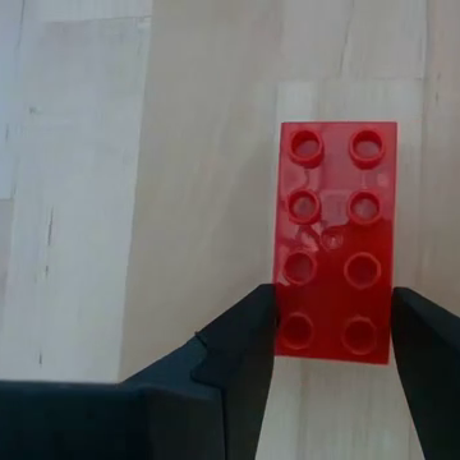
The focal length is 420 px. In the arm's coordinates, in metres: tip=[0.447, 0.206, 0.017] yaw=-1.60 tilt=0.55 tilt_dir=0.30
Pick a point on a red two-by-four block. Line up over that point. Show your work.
Red two-by-four block: at (339, 243)
Where the gripper would land: (330, 306)
Error right in the picture: about 0.004 m
Error up in the picture: about 0.015 m
Picture right, in the arm's axes = (cos(yaw), sin(yaw)) = (cos(-1.60), sin(-1.60)) = (-0.029, -1.000)
Picture up, in the arm's axes = (-sin(yaw), cos(yaw)) = (1.000, -0.029)
Move = error right * picture right + error up * picture up = 0.004 * (-0.029, -1.000) + 0.015 * (1.000, -0.029) = (0.015, -0.004) m
Goal = tip + move = (0.447, 0.206) + (0.015, -0.004) = (0.462, 0.202) m
Distance to move = sqrt(0.015^2 + (-0.004)^2) = 0.016 m
Lined up before the move (within 0.02 m)? 0.016 < 0.02, so yes
